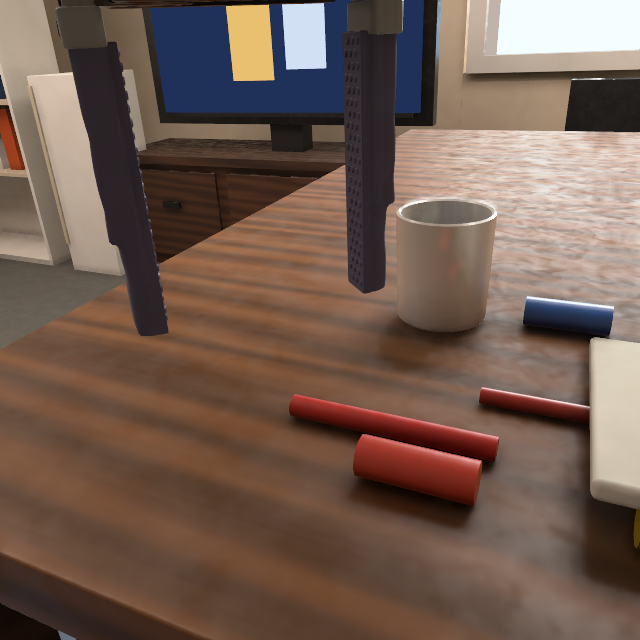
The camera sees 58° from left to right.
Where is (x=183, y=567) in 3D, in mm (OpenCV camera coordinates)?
(-70, 127, 294)

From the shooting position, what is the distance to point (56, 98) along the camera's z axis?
247.6 cm

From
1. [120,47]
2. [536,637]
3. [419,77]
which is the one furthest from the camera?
[120,47]

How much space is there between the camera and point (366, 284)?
9.48 inches

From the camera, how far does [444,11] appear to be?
2.82m

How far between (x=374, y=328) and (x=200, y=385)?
16.8 centimetres

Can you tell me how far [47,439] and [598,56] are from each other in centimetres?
294.5

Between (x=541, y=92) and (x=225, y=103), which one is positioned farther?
(x=541, y=92)

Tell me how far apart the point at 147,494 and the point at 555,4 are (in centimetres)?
305.4

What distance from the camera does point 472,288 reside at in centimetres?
49.2

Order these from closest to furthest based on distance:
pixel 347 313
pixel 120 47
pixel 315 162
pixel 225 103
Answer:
pixel 347 313 < pixel 315 162 < pixel 225 103 < pixel 120 47

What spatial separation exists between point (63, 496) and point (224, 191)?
236.4cm

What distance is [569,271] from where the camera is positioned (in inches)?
24.75

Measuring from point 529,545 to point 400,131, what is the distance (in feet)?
10.16

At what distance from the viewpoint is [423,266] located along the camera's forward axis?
1.596ft

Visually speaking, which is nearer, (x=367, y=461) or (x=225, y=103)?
(x=367, y=461)

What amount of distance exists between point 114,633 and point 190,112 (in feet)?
8.69

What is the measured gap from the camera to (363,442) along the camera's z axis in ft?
1.11

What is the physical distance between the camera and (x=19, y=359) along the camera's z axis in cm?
50.3

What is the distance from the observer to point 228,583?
0.931ft

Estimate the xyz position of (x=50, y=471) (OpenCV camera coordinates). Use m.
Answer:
(-0.172, 0.097, 0.366)

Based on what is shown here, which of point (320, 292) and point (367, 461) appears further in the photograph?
point (320, 292)

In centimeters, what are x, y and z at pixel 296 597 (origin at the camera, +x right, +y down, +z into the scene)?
(-1.1, 13.3, 27.5)
